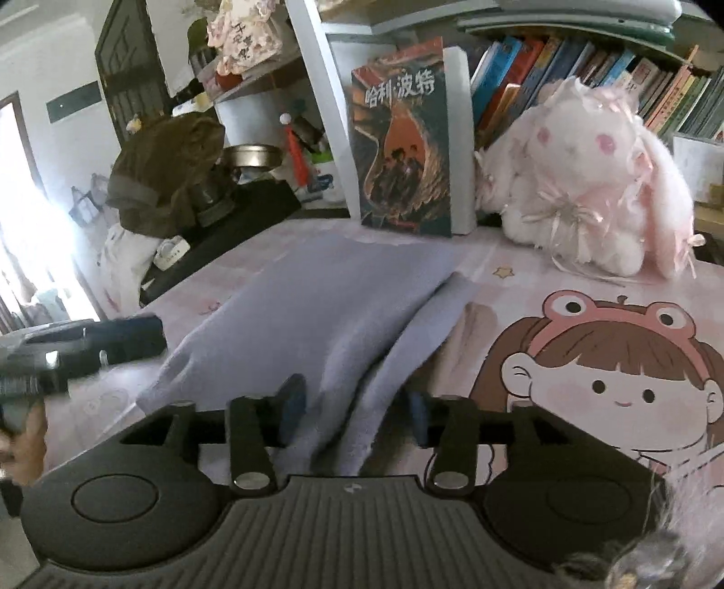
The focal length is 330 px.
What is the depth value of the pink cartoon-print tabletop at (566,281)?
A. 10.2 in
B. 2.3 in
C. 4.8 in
A
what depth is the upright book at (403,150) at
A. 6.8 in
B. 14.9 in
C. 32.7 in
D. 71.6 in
B
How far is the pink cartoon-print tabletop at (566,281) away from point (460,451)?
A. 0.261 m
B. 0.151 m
A
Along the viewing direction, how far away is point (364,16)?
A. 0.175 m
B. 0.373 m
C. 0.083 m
B
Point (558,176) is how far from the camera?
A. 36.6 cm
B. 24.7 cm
B
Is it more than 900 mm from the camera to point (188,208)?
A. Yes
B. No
B
